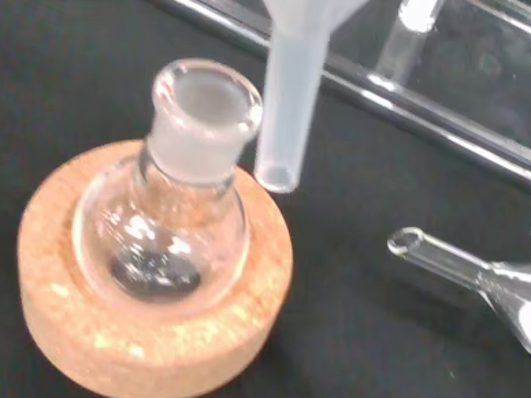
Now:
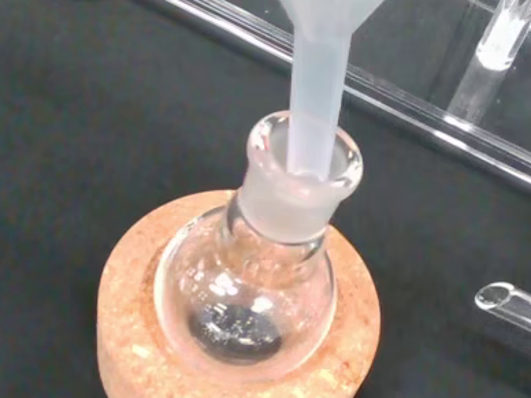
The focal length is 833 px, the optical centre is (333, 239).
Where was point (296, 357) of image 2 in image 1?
[210, 295]
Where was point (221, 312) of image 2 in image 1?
[137, 253]
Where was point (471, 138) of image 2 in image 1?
[394, 97]
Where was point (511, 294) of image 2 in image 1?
[420, 239]
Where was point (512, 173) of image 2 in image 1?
[431, 128]
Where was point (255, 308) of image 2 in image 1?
[171, 250]
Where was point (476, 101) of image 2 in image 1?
[401, 62]
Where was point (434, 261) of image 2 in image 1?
[352, 211]
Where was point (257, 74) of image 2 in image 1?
[185, 33]
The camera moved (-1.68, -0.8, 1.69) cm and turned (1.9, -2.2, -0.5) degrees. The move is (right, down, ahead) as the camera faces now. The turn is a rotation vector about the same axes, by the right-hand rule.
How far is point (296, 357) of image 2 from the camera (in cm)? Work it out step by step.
Match in image 1: (210, 295)
Lens distortion: small
Without the rotation = (210, 295) rotated by (-1.9, 2.2, 0.5) degrees = (242, 322)
Shift in x = 242 - 296 = -54 px
Pixels from centre = 242 - 333 = -91 px
Depth = (focal length * move right - pixels from centre * move ahead) / shift = (833 * (-1.68) - (-91) * 1.69) / (-54) = (-1399.44 - (-153.79)) / (-54) = -1245.65 / (-54) = 23.1 cm
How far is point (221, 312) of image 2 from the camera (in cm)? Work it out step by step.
Match in image 1: (137, 253)
Lens distortion: small
Without the rotation = (137, 253) rotated by (-1.9, 2.2, 0.5) degrees = (170, 279)
Shift in x = 170 - 221 = -51 px
Pixels from centre = 170 - 333 = -163 px
Depth = (focal length * move right - pixels from centre * move ahead) / shift = (833 * (-1.68) - (-163) * 1.69) / (-51) = (-1399.44 - (-275.47)) / (-51) = -1123.97 / (-51) = 22.0 cm
